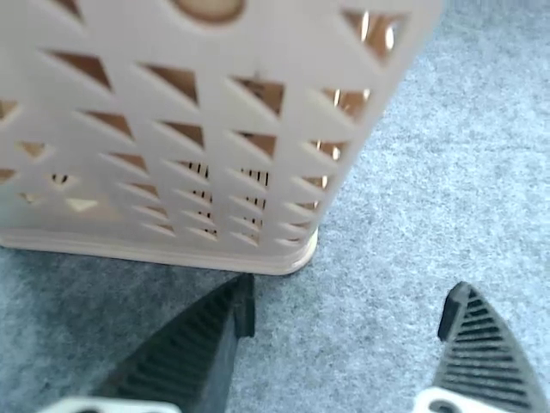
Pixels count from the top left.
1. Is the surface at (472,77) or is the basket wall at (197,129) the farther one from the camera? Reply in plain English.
I'd go with the surface at (472,77).
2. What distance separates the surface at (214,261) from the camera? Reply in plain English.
Roughly 0.171 m from the viewpoint.
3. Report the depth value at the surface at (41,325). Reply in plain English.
Close to 0.156 m.
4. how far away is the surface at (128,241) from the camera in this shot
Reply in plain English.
It's about 0.163 m away.
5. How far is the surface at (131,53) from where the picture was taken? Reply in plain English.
I'd estimate 0.070 m.
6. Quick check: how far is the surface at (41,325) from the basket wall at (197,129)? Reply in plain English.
Close to 0.119 m.
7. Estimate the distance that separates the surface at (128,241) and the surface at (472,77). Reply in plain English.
About 0.218 m.
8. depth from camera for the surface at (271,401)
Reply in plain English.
Estimated at 0.154 m.
